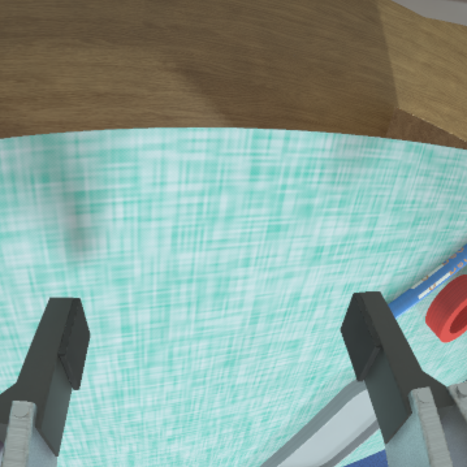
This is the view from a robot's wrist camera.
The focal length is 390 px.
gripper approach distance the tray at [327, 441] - 2.2 inches
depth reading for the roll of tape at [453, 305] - 9.0 inches
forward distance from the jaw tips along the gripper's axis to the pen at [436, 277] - 2.6 inches
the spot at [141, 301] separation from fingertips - 1.8 inches
